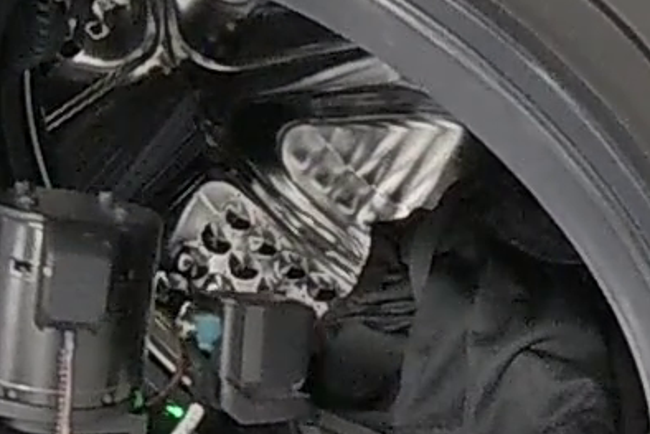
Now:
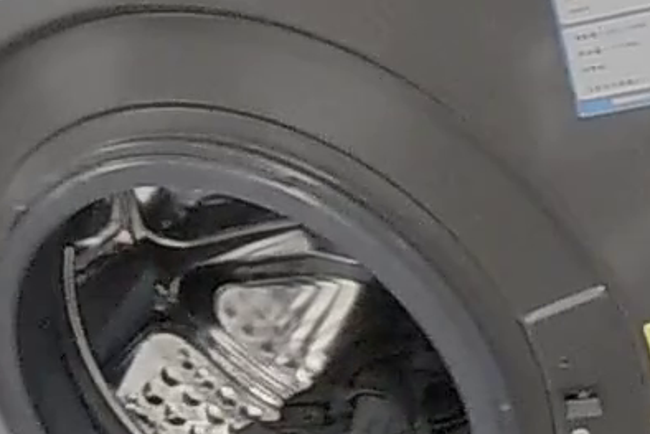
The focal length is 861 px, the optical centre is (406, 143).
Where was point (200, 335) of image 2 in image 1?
[259, 185]
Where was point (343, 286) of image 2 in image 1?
[445, 130]
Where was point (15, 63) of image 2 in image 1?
out of view
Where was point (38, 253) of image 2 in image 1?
out of view
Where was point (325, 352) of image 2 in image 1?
[419, 212]
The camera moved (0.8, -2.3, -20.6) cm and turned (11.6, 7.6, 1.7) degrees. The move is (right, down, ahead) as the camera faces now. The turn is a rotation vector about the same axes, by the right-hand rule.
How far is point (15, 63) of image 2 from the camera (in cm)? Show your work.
In image 1: out of view, so can't triangulate
Depth by eye ≈ 40.4 cm
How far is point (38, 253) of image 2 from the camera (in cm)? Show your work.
In image 1: out of view, so can't triangulate
Depth by eye ≈ 45.6 cm
